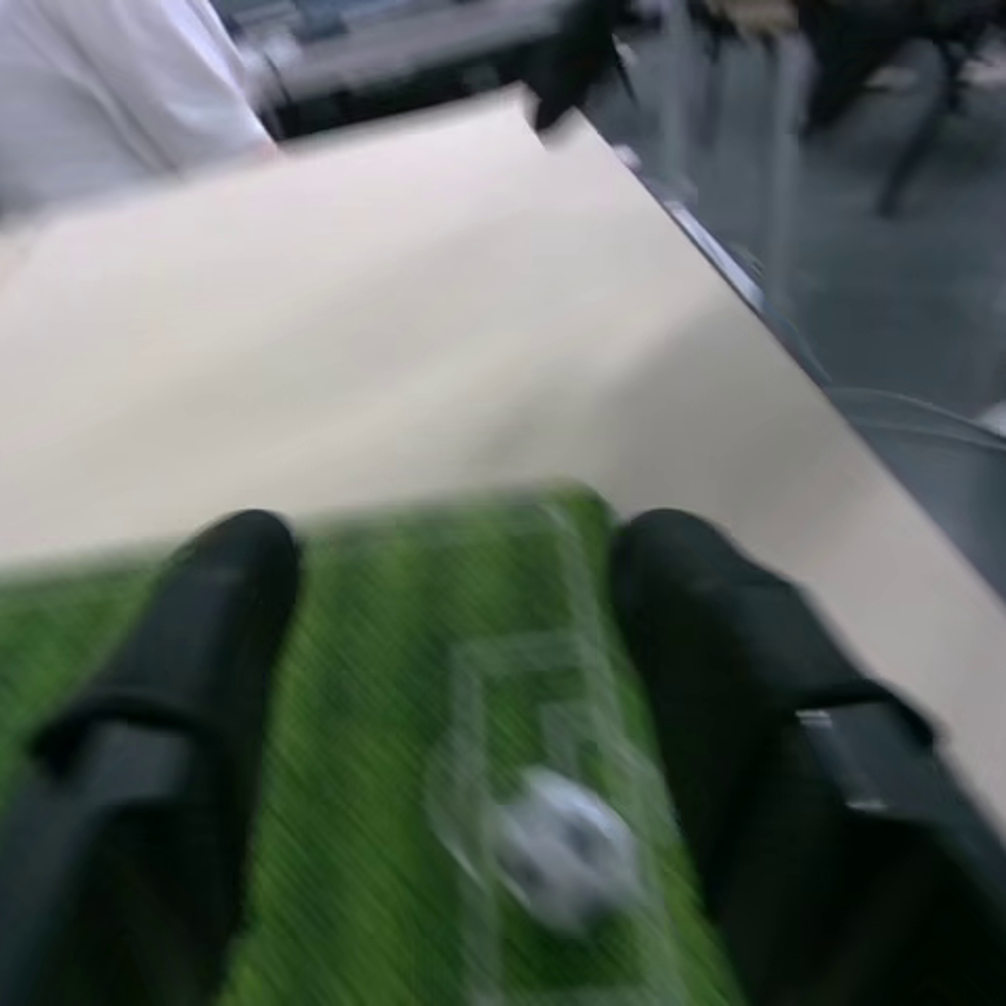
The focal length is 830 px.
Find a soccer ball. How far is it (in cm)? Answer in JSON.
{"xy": [566, 854], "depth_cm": 16.3}
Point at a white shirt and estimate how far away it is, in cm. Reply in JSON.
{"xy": [105, 95], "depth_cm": 93.1}
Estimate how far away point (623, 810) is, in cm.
16.8
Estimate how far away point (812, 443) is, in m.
0.250
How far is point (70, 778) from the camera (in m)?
0.068
